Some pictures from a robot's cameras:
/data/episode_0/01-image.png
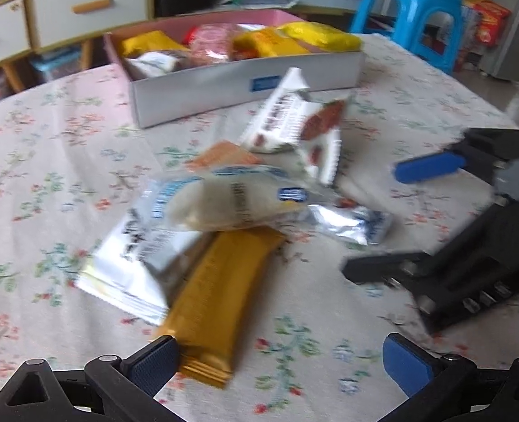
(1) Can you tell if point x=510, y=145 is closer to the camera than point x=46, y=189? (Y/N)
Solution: Y
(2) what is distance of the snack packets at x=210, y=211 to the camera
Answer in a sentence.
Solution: Seen from the camera, the snack packets at x=210, y=211 lie at a depth of 17.4 cm.
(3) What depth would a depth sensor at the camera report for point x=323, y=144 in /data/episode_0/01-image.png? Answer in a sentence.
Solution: Point x=323, y=144 in /data/episode_0/01-image.png has a depth from the camera of 23.5 cm.
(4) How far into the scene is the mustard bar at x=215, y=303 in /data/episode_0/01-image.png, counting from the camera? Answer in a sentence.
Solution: The distance between the lens and the mustard bar at x=215, y=303 in /data/episode_0/01-image.png is 16.4 cm.
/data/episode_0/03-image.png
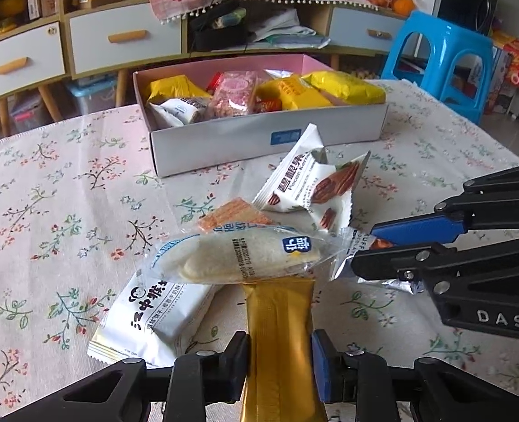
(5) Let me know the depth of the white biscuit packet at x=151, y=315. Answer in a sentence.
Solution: The estimated depth of the white biscuit packet at x=151, y=315 from the camera is 17.4 cm.
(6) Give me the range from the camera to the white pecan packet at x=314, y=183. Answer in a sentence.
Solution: Along the camera's viewing axis, the white pecan packet at x=314, y=183 is 22.5 cm out.
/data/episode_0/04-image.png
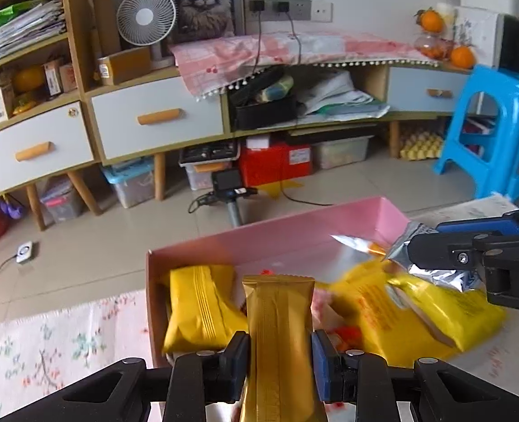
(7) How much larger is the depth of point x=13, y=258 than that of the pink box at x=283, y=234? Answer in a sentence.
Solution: The extra depth of point x=13, y=258 over the pink box at x=283, y=234 is 55.8 cm.
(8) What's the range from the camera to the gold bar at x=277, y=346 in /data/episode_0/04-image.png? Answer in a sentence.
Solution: The camera is separated from the gold bar at x=277, y=346 in /data/episode_0/04-image.png by 14.2 cm.
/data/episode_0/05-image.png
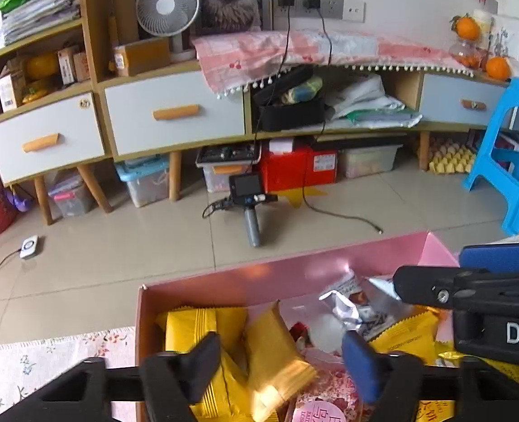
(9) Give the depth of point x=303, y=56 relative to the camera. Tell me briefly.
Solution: The distance from the camera to point x=303, y=56 is 84.2 cm.
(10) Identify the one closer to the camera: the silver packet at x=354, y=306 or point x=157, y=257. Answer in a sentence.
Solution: Comparing the silver packet at x=354, y=306 and point x=157, y=257, the smaller distance from the camera belongs to the silver packet at x=354, y=306.
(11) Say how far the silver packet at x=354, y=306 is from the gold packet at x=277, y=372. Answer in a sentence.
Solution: The distance from the silver packet at x=354, y=306 to the gold packet at x=277, y=372 is 9.8 cm.
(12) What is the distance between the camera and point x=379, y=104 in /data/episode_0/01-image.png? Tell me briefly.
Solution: Point x=379, y=104 in /data/episode_0/01-image.png appears at a camera distance of 35.2 cm.
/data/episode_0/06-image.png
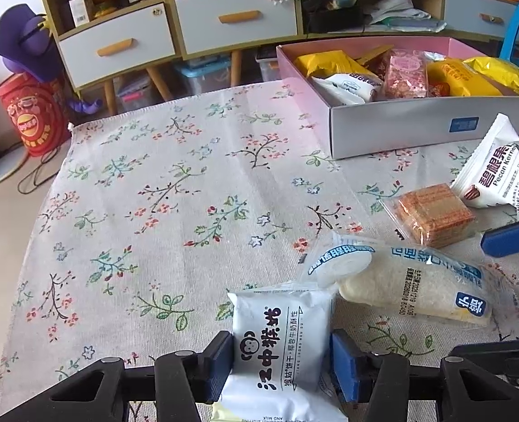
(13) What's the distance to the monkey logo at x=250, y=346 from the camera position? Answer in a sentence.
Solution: The monkey logo at x=250, y=346 lies at roughly 14.4 cm from the camera.
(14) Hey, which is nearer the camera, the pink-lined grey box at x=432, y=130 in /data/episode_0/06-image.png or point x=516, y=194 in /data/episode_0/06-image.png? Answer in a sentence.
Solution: Looking at the pink-lined grey box at x=432, y=130 in /data/episode_0/06-image.png and point x=516, y=194 in /data/episode_0/06-image.png, the camera sits closer to point x=516, y=194 in /data/episode_0/06-image.png.
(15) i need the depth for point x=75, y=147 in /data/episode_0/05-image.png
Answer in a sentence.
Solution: The distance between the lens and point x=75, y=147 in /data/episode_0/05-image.png is 83.2 cm.
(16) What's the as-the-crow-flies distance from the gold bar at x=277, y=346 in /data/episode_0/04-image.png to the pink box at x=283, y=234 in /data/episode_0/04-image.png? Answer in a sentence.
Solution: The gold bar at x=277, y=346 in /data/episode_0/04-image.png and the pink box at x=283, y=234 in /data/episode_0/04-image.png are 19.7 cm apart.
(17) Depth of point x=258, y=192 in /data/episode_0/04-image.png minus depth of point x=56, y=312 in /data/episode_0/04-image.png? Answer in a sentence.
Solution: Behind point x=56, y=312 in /data/episode_0/04-image.png, at a greater camera distance, sits point x=258, y=192 in /data/episode_0/04-image.png, by 77.7 cm.
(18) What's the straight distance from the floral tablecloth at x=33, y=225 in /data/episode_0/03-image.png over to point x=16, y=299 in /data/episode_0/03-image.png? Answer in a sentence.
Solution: The 3D distance between the floral tablecloth at x=33, y=225 in /data/episode_0/03-image.png and point x=16, y=299 in /data/episode_0/03-image.png comes to 7.8 cm.
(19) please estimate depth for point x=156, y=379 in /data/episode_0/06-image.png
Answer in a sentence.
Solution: From where the picture was taken, point x=156, y=379 in /data/episode_0/06-image.png is about 8.3 cm away.
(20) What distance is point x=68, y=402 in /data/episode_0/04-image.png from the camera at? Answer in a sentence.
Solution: The range from the camera to point x=68, y=402 in /data/episode_0/04-image.png is 6.1 cm.
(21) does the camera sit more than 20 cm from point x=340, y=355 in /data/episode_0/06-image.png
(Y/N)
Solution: N
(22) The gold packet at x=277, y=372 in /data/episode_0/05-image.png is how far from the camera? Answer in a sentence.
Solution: From the lens, the gold packet at x=277, y=372 in /data/episode_0/05-image.png is about 16.4 cm away.
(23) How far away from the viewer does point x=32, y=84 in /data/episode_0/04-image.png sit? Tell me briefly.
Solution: Point x=32, y=84 in /data/episode_0/04-image.png sits 85.3 cm from the camera.
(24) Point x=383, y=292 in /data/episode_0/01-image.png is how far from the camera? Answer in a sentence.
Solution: The z-distance from the camera to point x=383, y=292 in /data/episode_0/01-image.png is 18.5 cm.
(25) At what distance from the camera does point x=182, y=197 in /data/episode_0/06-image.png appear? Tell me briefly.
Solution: Measured from the camera, point x=182, y=197 in /data/episode_0/06-image.png is 26.1 cm away.
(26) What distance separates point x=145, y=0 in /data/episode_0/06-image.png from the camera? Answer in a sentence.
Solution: From where the picture was taken, point x=145, y=0 in /data/episode_0/06-image.png is about 88.0 cm away.
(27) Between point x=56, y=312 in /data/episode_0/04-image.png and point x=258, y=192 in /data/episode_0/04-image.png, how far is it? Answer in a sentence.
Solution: The estimated distance from point x=56, y=312 in /data/episode_0/04-image.png to point x=258, y=192 in /data/episode_0/04-image.png is 82.1 cm.
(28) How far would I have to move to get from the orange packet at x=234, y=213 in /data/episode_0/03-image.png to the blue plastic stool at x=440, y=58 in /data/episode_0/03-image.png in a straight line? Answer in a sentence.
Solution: The straight-line distance between the orange packet at x=234, y=213 in /data/episode_0/03-image.png and the blue plastic stool at x=440, y=58 in /data/episode_0/03-image.png is 111.2 cm.
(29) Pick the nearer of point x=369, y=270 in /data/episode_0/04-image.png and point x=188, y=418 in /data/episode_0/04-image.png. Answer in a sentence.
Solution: Measured from the camera, the closer of point x=369, y=270 in /data/episode_0/04-image.png and point x=188, y=418 in /data/episode_0/04-image.png is point x=188, y=418 in /data/episode_0/04-image.png.
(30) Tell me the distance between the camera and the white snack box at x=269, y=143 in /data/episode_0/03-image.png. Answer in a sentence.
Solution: The photo places the white snack box at x=269, y=143 in /data/episode_0/03-image.png at a depth of 31.9 cm.
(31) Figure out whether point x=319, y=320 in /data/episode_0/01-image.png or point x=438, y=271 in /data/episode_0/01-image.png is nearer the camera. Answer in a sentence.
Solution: Comparing point x=438, y=271 in /data/episode_0/01-image.png with point x=319, y=320 in /data/episode_0/01-image.png, the nearer to the camera is point x=438, y=271 in /data/episode_0/01-image.png.
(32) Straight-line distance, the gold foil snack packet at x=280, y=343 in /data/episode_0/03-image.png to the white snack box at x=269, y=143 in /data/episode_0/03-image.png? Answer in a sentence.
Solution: The Euclidean distance from the gold foil snack packet at x=280, y=343 in /data/episode_0/03-image.png to the white snack box at x=269, y=143 in /data/episode_0/03-image.png measures 21.5 cm.
